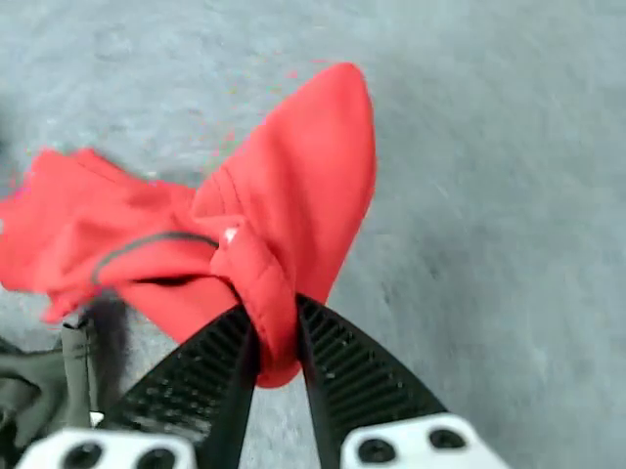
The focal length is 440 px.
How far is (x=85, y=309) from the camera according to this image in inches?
12.93

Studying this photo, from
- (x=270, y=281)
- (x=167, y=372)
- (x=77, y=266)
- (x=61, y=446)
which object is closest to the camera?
(x=61, y=446)

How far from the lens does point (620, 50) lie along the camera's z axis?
321 mm

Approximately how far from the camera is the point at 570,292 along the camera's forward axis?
30.2 centimetres

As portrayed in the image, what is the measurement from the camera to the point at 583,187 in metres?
0.311

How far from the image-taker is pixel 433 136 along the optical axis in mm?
324

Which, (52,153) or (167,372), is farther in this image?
(52,153)

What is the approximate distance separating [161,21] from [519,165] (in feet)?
0.958

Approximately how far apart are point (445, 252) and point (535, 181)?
81 mm

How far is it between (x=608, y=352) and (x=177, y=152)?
13.05 inches

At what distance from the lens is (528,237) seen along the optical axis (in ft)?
1.015

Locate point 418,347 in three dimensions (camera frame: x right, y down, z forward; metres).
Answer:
(0.081, 0.082, 0.307)

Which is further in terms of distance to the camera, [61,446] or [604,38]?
[604,38]

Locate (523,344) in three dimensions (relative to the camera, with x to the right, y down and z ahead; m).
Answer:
(0.150, 0.078, 0.301)

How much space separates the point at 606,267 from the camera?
303 mm

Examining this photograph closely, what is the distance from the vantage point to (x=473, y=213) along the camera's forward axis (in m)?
0.315

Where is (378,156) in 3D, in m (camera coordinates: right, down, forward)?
(0.057, -0.052, 0.325)

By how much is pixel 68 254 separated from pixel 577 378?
1.092 feet

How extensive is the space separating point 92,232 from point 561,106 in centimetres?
32.8

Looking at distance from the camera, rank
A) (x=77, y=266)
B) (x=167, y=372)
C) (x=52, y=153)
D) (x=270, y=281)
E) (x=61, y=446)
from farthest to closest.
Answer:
(x=52, y=153) → (x=77, y=266) → (x=270, y=281) → (x=167, y=372) → (x=61, y=446)

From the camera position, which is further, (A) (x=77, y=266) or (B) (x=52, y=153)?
(B) (x=52, y=153)

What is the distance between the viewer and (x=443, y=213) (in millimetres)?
316

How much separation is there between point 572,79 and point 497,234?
12.6 centimetres
